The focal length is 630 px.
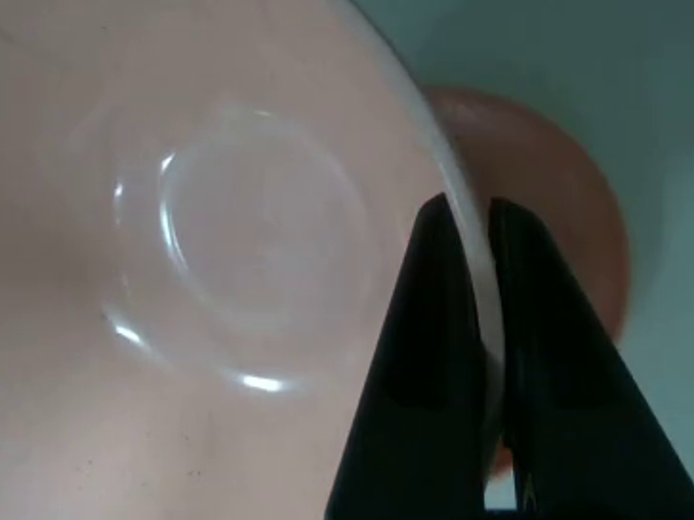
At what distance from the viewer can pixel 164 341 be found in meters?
0.187

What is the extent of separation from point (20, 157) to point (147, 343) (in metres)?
0.059

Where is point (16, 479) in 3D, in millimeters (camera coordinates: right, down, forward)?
(-80, 54, 169)

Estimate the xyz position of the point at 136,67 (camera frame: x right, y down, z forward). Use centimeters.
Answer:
(-5.1, -4.7, 16.0)

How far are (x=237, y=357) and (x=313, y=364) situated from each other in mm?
23

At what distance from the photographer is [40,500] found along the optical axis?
168 mm

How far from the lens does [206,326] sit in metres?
0.184

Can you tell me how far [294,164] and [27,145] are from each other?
6.9 cm

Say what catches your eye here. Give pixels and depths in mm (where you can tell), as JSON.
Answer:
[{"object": "darker red bowl", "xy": [559, 195]}, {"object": "pink bowl", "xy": [168, 235], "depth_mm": 181}]

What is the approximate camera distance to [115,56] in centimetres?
15.9

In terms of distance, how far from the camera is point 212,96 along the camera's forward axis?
0.529 feet

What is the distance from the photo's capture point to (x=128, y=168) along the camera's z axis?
0.579 feet

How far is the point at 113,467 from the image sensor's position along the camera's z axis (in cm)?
17.4

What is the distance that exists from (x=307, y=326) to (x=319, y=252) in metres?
0.021

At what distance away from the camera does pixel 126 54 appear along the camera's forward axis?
15.8 centimetres
